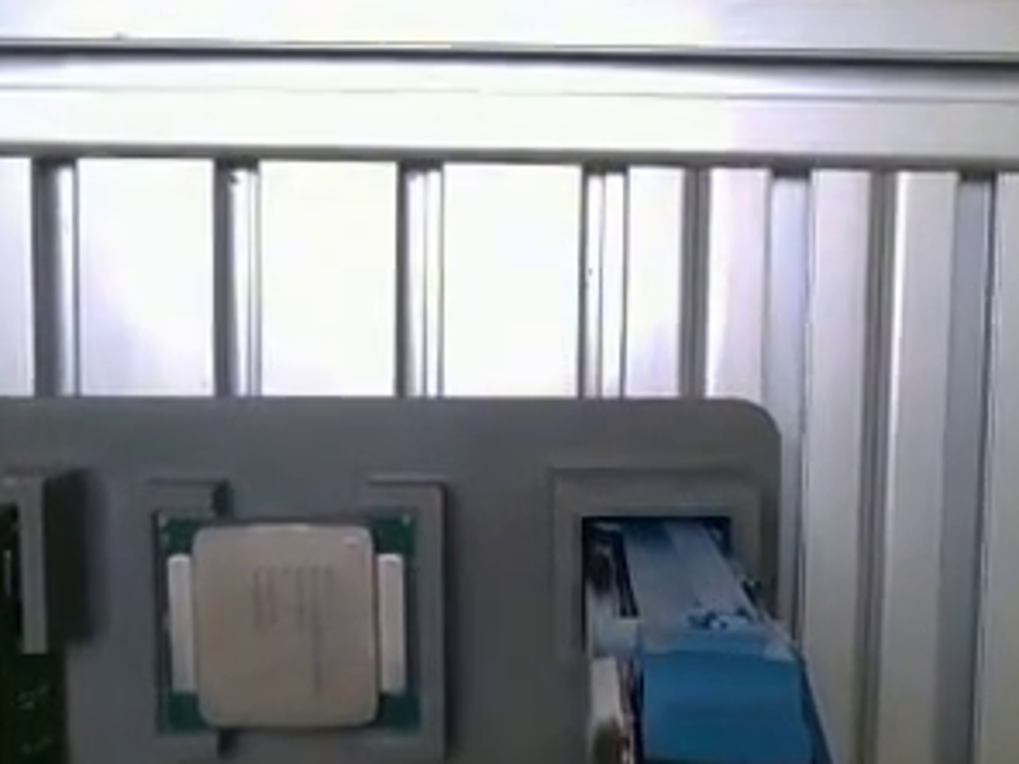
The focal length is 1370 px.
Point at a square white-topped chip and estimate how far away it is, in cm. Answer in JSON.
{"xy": [280, 590], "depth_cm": 27.2}
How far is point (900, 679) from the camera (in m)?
0.298
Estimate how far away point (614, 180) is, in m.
0.291
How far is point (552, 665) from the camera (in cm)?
28.8
